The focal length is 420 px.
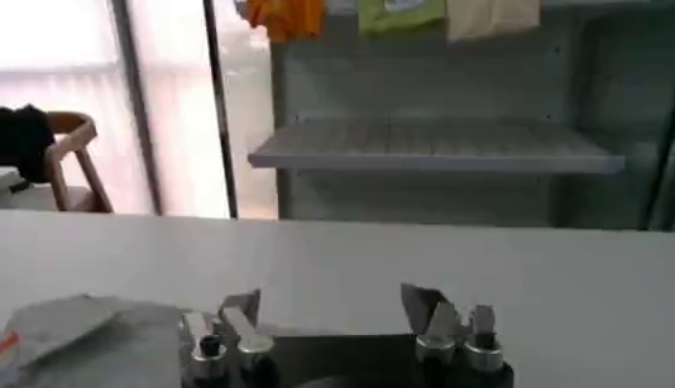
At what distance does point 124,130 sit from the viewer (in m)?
1.863

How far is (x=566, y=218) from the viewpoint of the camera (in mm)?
1318

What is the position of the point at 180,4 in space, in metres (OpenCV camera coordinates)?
(-0.604, -0.724, 1.602)

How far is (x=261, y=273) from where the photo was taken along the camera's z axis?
0.431 metres

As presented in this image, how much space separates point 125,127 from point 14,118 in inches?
16.04

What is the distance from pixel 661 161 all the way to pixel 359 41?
85.3 centimetres

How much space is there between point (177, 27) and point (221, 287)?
4.998ft

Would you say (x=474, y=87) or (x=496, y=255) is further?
(x=474, y=87)

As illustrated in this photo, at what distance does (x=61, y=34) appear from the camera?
1.767m

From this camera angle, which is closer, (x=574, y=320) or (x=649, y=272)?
(x=574, y=320)

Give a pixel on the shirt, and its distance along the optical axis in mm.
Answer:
(80, 351), 282 mm

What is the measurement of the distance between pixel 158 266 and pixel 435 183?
110.8 centimetres

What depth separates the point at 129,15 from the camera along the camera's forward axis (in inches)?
65.37

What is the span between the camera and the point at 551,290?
394 mm

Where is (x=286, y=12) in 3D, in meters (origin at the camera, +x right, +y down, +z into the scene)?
(-0.117, -0.409, 0.954)

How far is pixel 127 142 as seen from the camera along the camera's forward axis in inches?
73.94

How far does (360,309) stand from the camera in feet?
1.216

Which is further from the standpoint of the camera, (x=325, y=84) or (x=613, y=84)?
(x=325, y=84)
